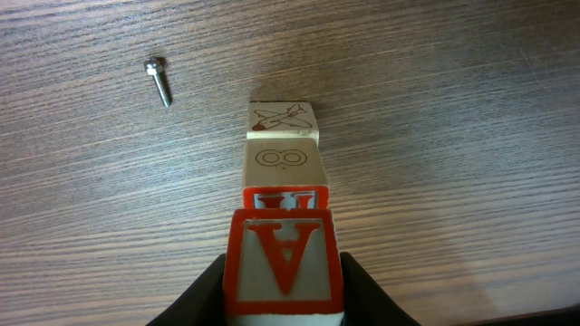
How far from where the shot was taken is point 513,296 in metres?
0.288

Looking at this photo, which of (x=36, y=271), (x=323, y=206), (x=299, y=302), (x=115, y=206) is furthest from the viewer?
(x=36, y=271)

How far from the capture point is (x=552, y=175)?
19.1 centimetres

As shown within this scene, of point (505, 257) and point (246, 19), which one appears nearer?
point (246, 19)

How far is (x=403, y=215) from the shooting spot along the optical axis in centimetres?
20.3

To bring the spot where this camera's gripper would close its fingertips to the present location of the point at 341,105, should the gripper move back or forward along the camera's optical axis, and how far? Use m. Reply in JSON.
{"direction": "forward", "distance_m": 0.054}

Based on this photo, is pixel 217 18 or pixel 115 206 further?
pixel 115 206

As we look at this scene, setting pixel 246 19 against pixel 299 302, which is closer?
pixel 299 302

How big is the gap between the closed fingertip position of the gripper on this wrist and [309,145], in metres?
0.047

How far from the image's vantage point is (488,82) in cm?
14.8

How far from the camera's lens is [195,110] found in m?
0.145

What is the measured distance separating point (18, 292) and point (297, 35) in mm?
273

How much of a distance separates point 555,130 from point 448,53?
9.2cm

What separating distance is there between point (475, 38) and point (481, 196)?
0.366 ft

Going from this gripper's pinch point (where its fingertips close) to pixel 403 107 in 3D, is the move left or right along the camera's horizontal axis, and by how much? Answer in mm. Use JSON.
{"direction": "right", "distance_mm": 60}

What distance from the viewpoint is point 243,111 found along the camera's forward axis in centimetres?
14.7

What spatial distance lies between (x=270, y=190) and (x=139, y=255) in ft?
0.518

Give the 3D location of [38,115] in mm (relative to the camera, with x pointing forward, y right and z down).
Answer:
(140, -121, -23)

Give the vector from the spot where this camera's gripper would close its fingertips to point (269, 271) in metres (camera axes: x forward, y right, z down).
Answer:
(-0.019, -0.004, -0.006)

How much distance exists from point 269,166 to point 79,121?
0.348ft

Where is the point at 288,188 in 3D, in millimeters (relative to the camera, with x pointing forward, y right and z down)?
(97, -1, 8)

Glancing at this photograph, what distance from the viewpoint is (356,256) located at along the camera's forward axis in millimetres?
227

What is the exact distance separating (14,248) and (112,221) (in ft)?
0.236

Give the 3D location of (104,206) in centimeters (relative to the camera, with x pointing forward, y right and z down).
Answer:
(17.7, -11.2, 2.6)

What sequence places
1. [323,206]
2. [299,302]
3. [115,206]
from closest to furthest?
[299,302], [323,206], [115,206]

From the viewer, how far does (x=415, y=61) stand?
0.456 ft

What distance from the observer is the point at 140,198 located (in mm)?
175
